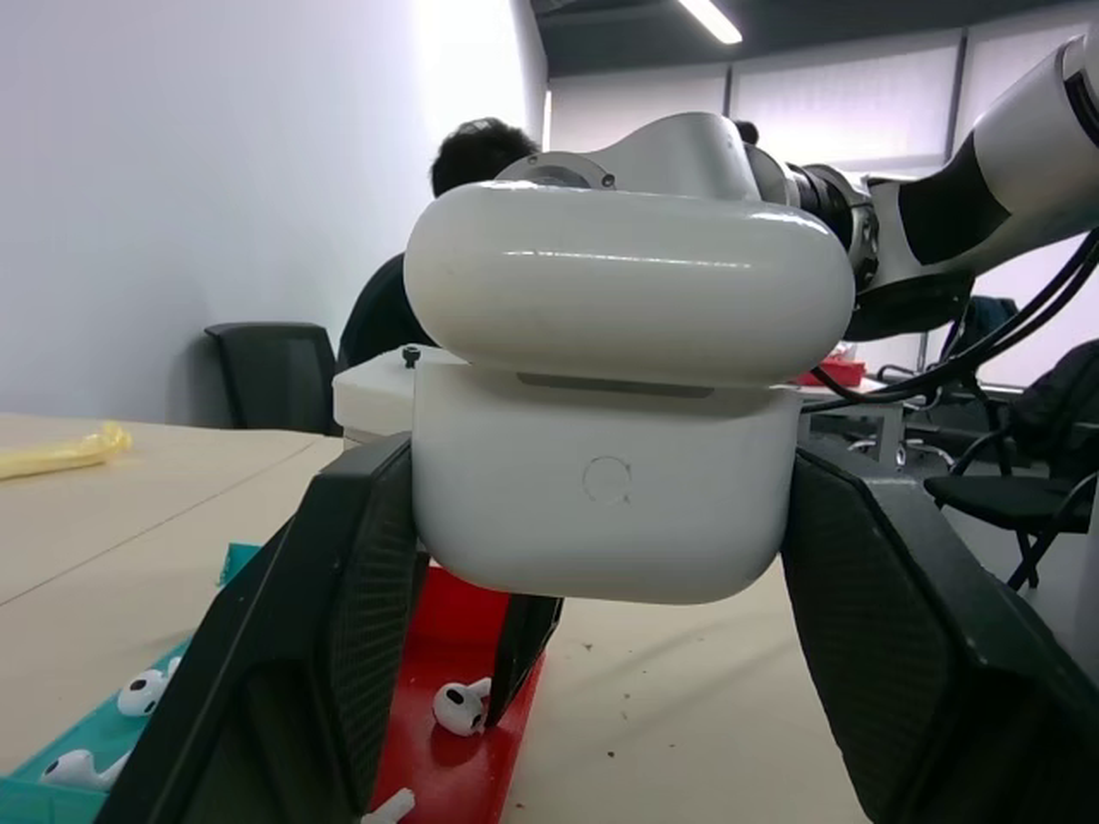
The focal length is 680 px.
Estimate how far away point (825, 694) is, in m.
0.08
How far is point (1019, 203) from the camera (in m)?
0.28
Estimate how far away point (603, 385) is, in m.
0.08
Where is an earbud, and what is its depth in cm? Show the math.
Location: (459, 704)
Opposite edges: (461, 684), (461, 735)
Apparent size = 735 − 684 = 51 px
Physical size ≈ 1.7 cm
Depth = focal length × physical size / apparent size = 680 × 1.7 / 51 = 22.7 cm
